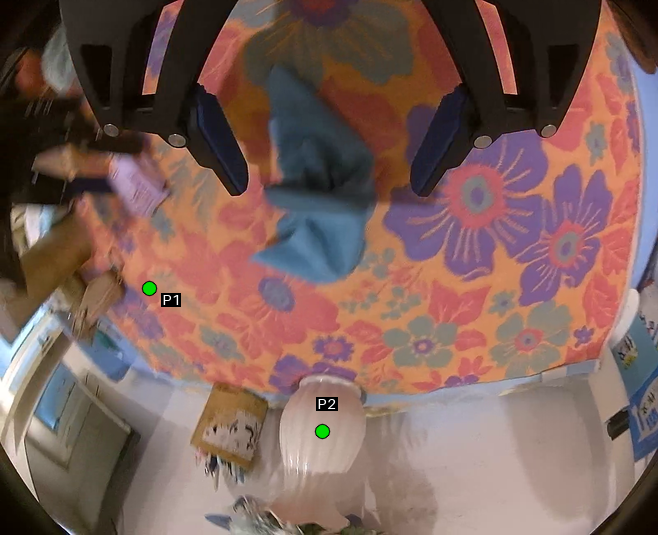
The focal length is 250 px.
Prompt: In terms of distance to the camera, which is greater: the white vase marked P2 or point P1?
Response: point P1

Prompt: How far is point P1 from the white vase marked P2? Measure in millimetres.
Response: approx. 246 millimetres

